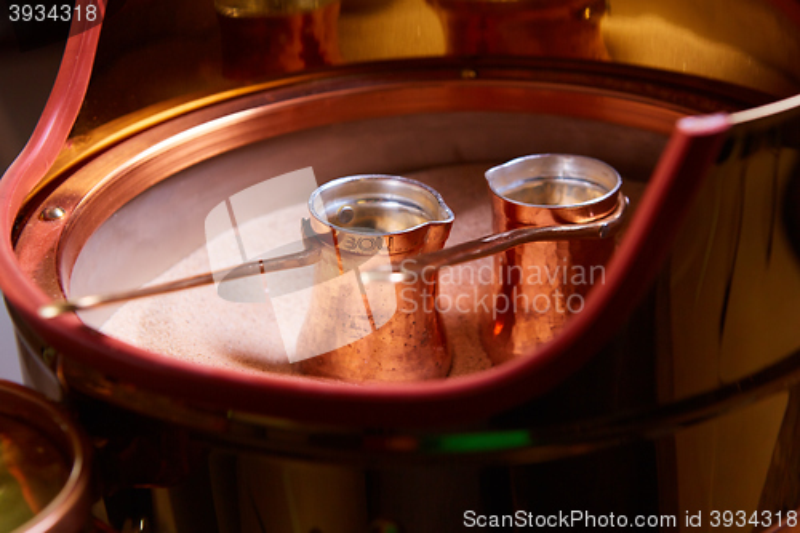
[request] What distance separates the small copper coffee pot located at column 546, row 263 from the camera (cm)? Use a full sentence.
[reply] The range from the camera to the small copper coffee pot located at column 546, row 263 is 52.8 cm.
[request] How distant is pixel column 554, row 373 from the small copper coffee pot located at column 546, row 263 (cm)? Use a full sentence.
[reply] The distance of the small copper coffee pot located at column 546, row 263 from pixel column 554, row 373 is about 13.6 cm.
[request] closer to camera: pixel column 554, row 373 or pixel column 413, row 167? Use a full sentence.
[reply] Pixel column 554, row 373 and pixel column 413, row 167 differ in depth, and the closer of them is pixel column 554, row 373.
